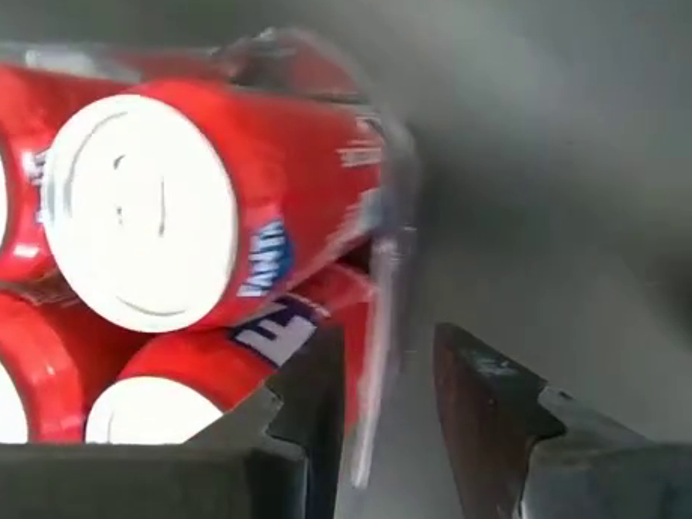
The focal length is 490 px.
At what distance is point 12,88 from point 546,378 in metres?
0.222

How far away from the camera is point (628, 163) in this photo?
191 millimetres

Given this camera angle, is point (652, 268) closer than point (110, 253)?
No

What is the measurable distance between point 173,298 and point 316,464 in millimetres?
67

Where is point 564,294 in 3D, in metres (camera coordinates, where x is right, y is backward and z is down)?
(0.093, -0.208, 0.015)

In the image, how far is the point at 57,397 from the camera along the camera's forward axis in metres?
0.145

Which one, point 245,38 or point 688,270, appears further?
point 245,38

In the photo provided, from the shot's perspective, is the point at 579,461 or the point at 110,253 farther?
the point at 110,253

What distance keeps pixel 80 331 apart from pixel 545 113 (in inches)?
7.45

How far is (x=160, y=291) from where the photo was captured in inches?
4.58

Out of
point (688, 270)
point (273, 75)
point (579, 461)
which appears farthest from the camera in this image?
point (273, 75)

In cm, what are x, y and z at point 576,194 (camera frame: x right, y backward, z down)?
(9.4, -19.9, -2.6)

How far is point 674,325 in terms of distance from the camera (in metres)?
0.197

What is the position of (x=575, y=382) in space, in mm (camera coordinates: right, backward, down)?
(100, -214, 54)

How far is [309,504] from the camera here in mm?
57

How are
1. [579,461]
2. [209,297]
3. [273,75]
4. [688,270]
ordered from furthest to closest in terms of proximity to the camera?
1. [273,75]
2. [688,270]
3. [209,297]
4. [579,461]

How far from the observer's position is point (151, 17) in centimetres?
24.2

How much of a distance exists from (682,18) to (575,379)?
146mm

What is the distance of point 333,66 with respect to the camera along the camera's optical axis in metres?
0.219

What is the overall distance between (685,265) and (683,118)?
56 millimetres

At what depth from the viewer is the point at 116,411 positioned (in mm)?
128

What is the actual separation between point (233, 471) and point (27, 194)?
12.2cm

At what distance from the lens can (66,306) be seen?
0.156 meters
